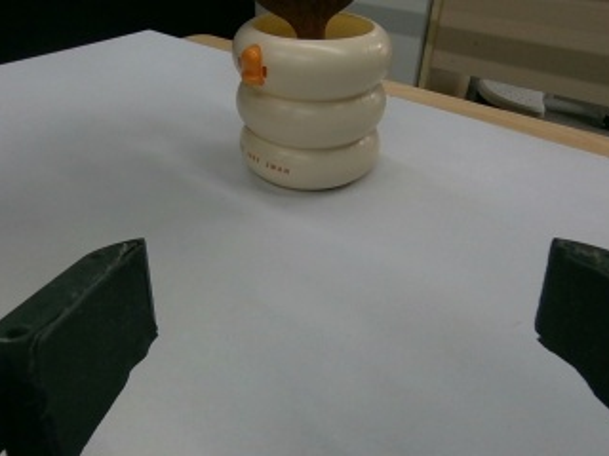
Q: Any cup in view? Reply YES or NO.
A: YES
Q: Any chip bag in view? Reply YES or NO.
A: NO
